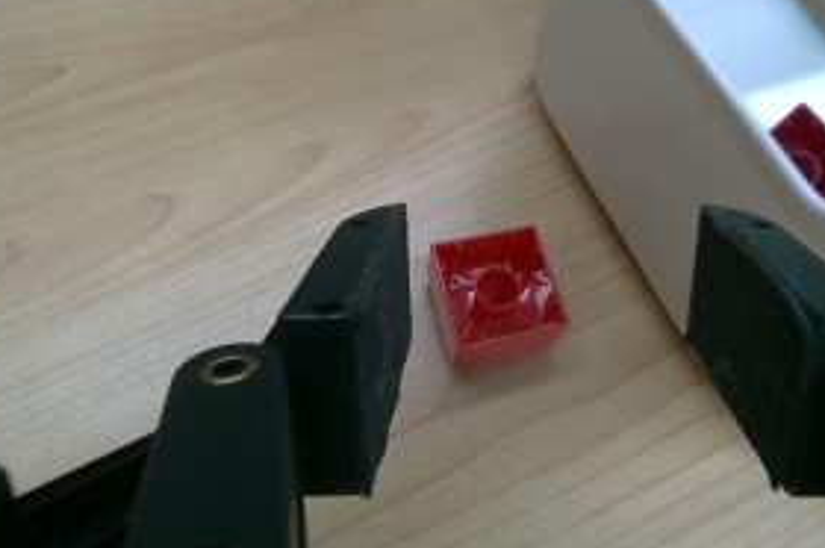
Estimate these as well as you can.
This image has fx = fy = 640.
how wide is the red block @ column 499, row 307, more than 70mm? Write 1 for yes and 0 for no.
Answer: 0
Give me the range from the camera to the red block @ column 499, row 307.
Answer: 171mm.
